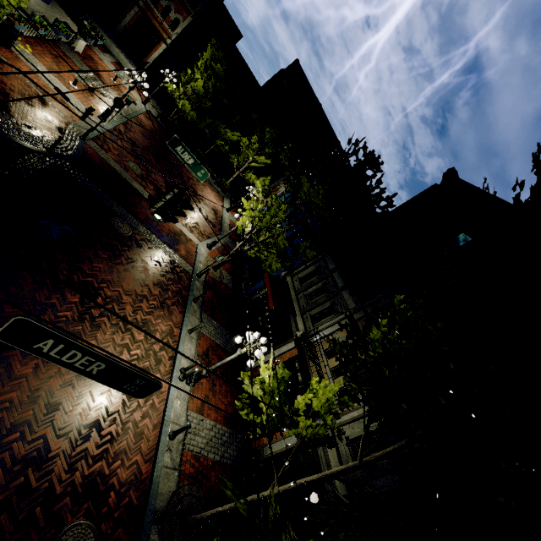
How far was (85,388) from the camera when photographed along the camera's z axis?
7438 mm

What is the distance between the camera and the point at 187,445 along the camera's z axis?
8.95 m

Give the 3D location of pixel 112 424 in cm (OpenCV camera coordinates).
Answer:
(-438, 429, 752)

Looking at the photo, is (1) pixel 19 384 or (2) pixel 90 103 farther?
(2) pixel 90 103

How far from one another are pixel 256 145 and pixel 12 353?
23573 mm

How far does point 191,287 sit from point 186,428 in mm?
7067

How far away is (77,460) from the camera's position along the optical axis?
6.45 meters

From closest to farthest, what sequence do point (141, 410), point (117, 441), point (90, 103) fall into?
point (117, 441)
point (141, 410)
point (90, 103)

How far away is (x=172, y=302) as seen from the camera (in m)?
12.4

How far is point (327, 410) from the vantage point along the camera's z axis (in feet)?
25.8

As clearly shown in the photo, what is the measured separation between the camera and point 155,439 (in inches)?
327

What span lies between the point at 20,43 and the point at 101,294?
45.0 ft

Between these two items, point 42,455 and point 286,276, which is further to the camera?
point 286,276

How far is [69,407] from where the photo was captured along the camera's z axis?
6.88 metres

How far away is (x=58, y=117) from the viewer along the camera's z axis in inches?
490

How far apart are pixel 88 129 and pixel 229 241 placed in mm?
11682

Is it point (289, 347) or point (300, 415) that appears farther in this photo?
point (289, 347)

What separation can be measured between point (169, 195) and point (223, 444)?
921 cm

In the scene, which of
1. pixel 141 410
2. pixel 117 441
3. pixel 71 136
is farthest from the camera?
pixel 71 136

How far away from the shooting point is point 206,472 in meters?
9.04

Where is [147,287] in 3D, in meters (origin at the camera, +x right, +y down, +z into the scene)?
(-5.26, 0.74, 11.56)

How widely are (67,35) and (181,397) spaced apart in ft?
68.5

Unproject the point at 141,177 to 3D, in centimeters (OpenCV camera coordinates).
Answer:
(-768, -551, 1611)
